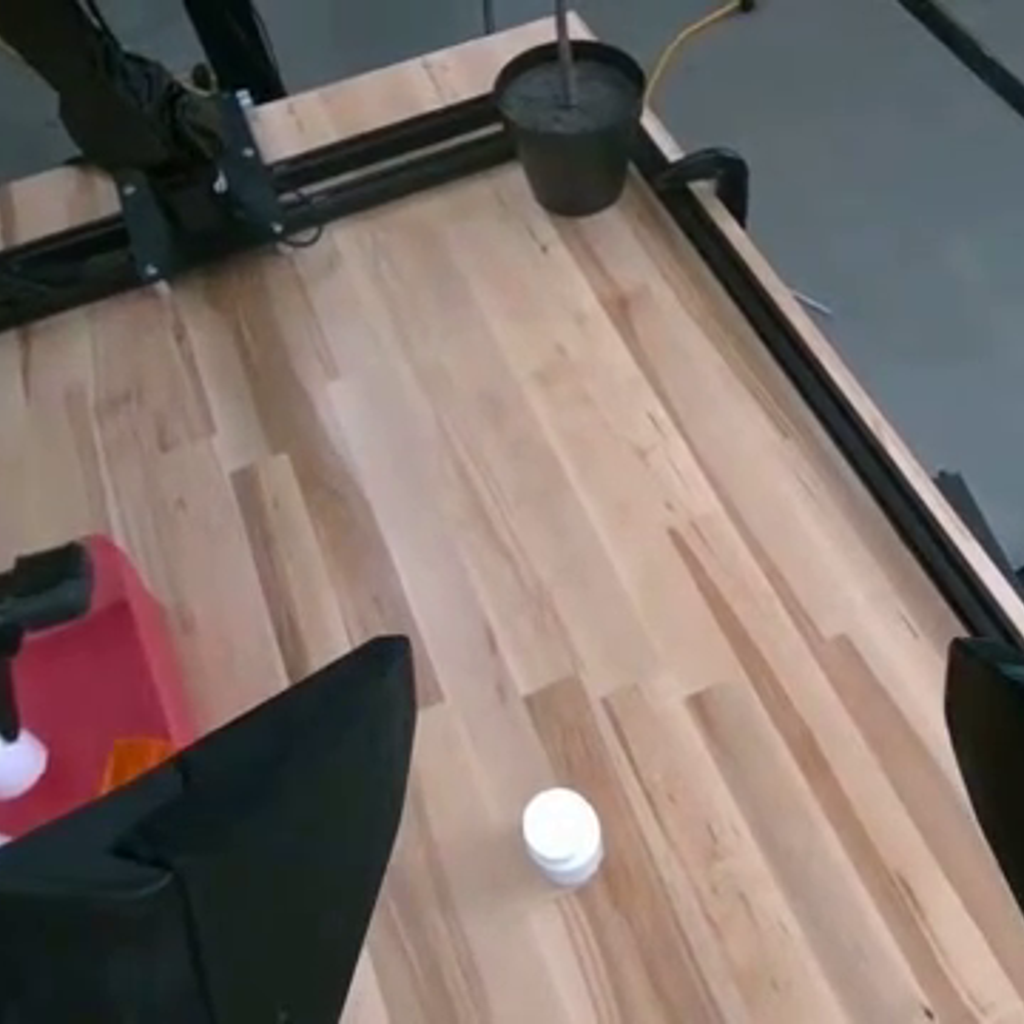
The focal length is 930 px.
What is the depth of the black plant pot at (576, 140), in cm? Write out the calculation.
Physical span ≈ 10.8 cm
Edge pixels: (515, 150), (642, 100)
Span in pixels = √((642 - 515)² + (150 - 100)²) = 136 px
Distance = focal length × physical span / span in pixels = 930 × 10.8 / 136 = 73.9 cm
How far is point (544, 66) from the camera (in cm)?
76.2
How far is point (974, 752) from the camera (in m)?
0.101
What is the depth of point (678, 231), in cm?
78.0
